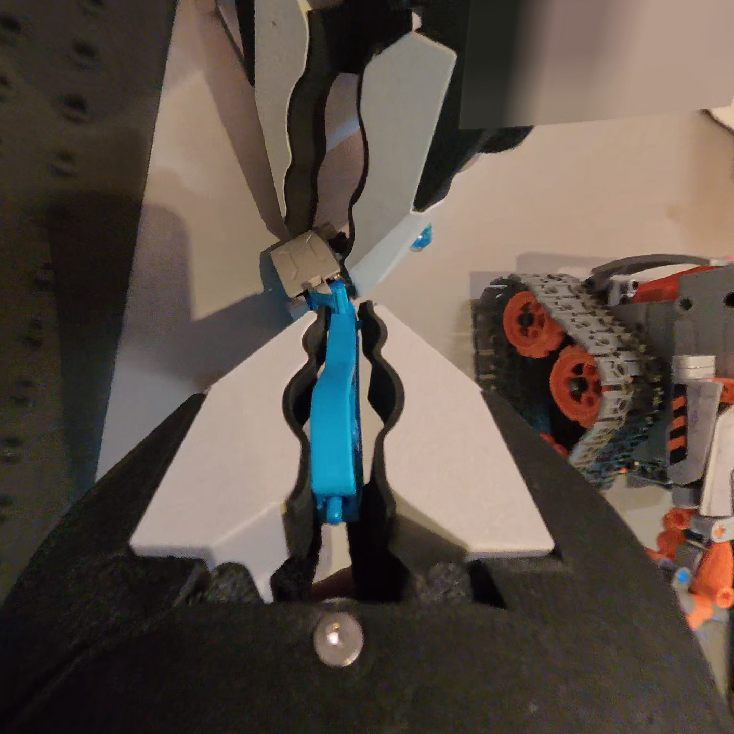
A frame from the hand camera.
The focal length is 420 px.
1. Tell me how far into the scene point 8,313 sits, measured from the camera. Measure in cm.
14.3cm
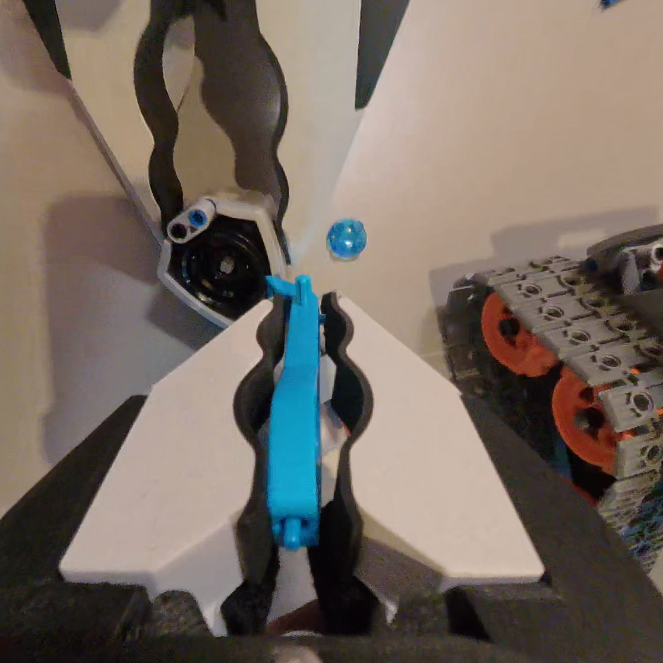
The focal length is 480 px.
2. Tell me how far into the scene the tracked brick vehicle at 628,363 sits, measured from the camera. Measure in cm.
14.5cm
